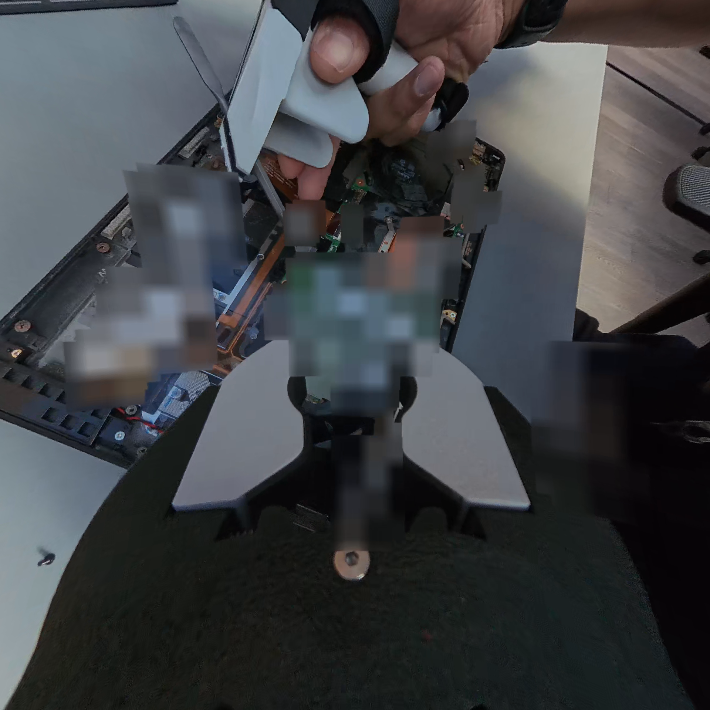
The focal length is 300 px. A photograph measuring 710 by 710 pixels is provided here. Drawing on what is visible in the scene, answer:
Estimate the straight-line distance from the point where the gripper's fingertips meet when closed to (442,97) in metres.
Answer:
0.172

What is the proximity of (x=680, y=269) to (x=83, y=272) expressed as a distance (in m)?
2.364

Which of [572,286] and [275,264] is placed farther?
[572,286]

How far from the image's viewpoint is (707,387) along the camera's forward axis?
0.698 ft

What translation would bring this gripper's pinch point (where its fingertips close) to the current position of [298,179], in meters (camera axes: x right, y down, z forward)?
(-0.033, -0.097, 0.039)

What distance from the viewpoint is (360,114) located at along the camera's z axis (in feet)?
0.491

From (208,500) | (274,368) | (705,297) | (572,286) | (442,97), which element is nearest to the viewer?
(208,500)

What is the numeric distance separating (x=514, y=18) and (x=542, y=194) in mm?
136

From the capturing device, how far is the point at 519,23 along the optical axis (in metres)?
0.175

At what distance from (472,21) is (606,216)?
1.965 metres

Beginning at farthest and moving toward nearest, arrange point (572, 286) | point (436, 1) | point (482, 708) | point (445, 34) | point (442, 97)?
point (572, 286) > point (442, 97) > point (445, 34) > point (436, 1) > point (482, 708)

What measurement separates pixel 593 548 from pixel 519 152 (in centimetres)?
34.4

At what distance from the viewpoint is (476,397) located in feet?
0.288

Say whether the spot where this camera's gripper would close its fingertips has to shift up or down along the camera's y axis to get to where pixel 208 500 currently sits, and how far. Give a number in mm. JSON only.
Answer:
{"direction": "down", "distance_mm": 40}

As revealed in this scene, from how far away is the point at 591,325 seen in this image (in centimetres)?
37.4

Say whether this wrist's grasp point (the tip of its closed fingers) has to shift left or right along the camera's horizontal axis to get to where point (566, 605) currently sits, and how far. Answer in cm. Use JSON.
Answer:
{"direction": "right", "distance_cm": 3.2}

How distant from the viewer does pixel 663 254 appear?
1.577 meters

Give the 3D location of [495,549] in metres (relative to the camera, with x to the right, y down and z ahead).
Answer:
(0.024, 0.033, 0.050)

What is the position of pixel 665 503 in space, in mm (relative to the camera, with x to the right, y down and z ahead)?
(206, 98, 197)

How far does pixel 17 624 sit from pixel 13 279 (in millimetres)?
155

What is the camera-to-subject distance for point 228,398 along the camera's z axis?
87 mm

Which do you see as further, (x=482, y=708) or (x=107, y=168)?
(x=107, y=168)

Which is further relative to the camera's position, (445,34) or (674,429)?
(674,429)

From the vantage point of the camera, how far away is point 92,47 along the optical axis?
211 mm

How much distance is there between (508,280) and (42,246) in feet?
0.974

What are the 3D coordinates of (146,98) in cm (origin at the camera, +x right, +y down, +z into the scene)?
(-14.5, -17.8, 20.7)

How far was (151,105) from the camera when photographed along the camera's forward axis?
207 mm
